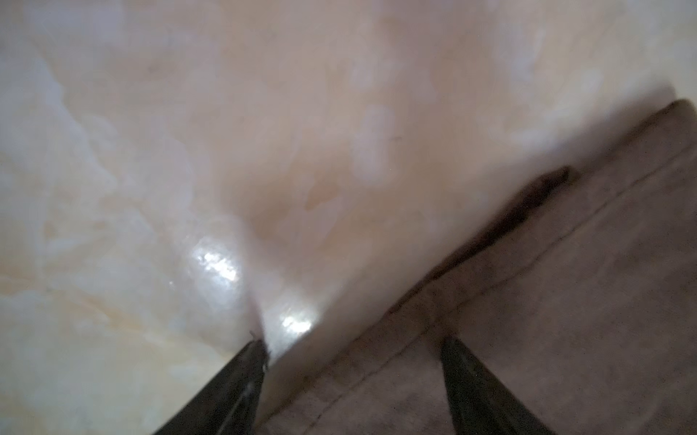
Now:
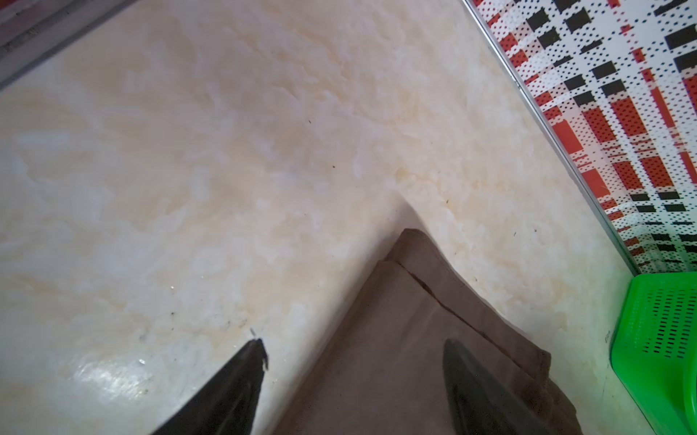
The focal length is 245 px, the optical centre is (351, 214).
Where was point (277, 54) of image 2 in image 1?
out of view
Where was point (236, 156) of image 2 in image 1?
[466, 84]
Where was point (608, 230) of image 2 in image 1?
out of view
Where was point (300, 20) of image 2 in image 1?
out of view
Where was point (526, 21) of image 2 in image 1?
out of view
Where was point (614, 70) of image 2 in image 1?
out of view
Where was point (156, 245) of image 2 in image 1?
[290, 267]
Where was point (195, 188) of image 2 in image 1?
[371, 157]
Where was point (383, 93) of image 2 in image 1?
out of view
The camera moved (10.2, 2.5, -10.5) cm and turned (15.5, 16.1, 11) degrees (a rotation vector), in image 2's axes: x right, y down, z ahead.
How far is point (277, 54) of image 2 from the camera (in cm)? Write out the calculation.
In image 1: out of view, so can't triangulate
Estimated depth ~ 22.1 cm
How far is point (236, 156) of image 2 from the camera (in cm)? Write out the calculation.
In image 1: (466, 84)
Lens distortion: small, but non-square pixels can throw off triangulation
Estimated depth ~ 20.2 cm
